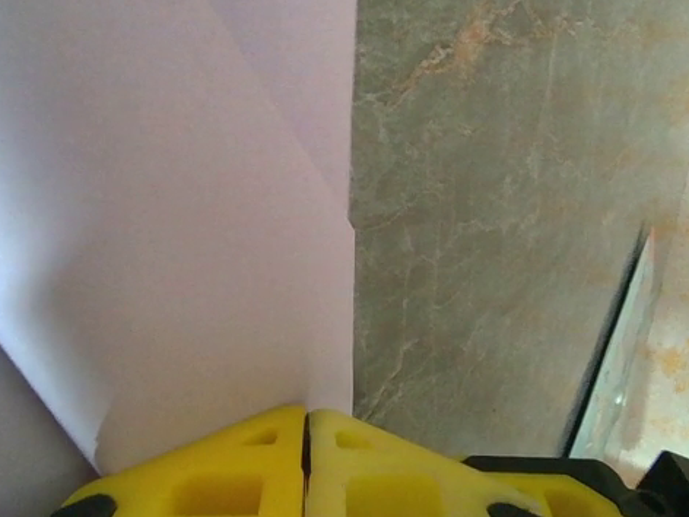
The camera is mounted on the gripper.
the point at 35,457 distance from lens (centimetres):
6.4
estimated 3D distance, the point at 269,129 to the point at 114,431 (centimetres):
4.4
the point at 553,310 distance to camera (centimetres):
24.8
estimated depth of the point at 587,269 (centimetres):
28.7
